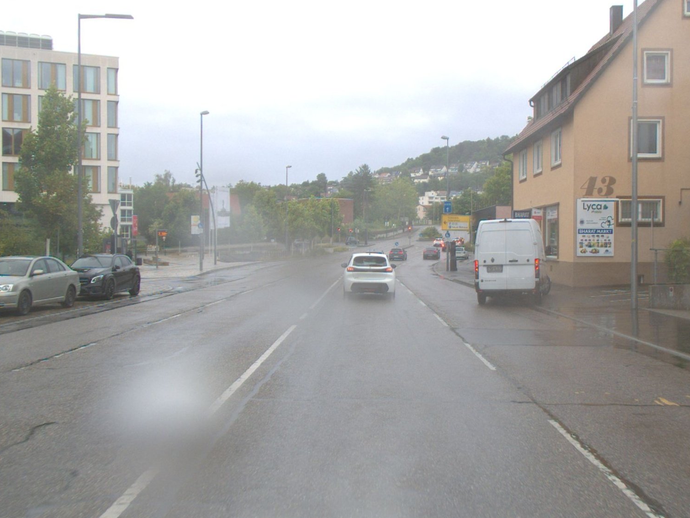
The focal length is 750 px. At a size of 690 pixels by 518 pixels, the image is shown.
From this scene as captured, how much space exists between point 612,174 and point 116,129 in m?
61.3

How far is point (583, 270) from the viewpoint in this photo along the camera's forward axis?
29848mm

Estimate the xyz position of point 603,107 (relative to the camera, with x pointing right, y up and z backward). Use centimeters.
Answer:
(1047, 587, -2968)

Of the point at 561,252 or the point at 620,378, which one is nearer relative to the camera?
the point at 620,378

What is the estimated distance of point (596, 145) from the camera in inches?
1170

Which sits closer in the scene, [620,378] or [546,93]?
[620,378]

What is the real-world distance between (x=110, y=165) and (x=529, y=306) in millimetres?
66311

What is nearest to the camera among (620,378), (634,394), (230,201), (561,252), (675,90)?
(634,394)

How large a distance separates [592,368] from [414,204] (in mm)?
49510

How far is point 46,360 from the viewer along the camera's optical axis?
1119 cm

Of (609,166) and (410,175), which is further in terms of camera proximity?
(410,175)

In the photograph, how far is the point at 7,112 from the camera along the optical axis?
248 ft

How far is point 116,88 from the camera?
81.0 meters

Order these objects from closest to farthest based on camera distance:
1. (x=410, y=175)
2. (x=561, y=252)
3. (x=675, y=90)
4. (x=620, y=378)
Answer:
(x=620, y=378)
(x=675, y=90)
(x=561, y=252)
(x=410, y=175)

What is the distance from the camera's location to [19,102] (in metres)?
75.7

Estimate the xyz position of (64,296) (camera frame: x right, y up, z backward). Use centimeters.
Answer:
(-795, -101, -2167)

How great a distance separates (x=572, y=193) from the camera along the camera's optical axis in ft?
98.7

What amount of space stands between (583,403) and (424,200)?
51871mm

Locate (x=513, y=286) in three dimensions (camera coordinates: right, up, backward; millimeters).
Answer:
(5016, -770, -21937)

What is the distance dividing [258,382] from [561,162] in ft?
84.3

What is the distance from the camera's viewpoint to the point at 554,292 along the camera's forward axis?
26151 millimetres

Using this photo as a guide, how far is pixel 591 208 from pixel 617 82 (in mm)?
4958

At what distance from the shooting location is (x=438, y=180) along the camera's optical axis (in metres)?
58.8
